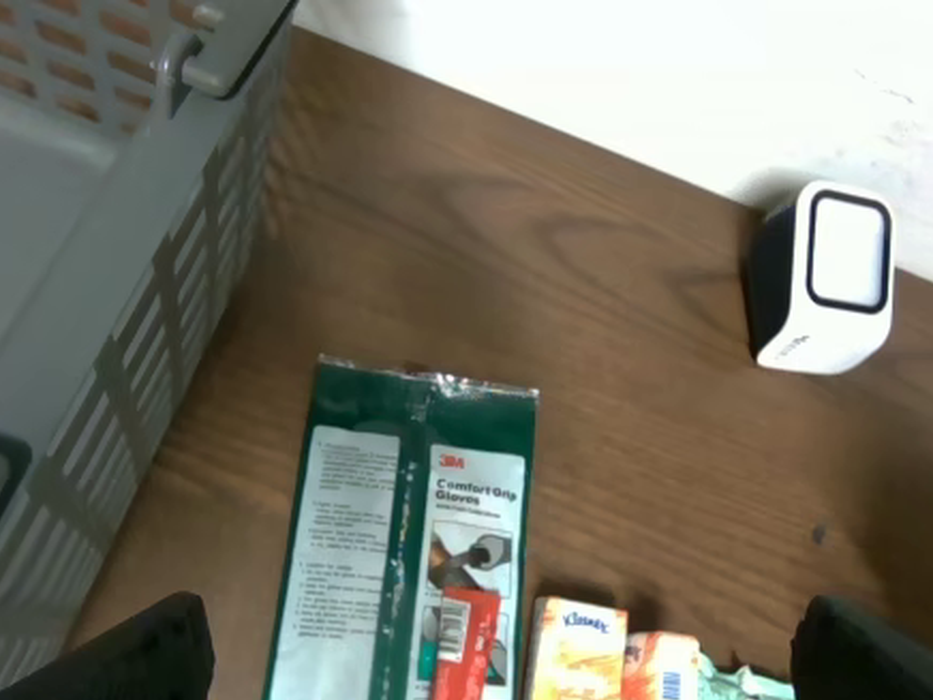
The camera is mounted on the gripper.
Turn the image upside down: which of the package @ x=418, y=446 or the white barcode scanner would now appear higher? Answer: the package
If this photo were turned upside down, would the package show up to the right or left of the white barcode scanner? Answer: right
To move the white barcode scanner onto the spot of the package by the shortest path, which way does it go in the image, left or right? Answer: left
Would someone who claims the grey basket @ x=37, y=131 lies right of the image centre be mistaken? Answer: yes
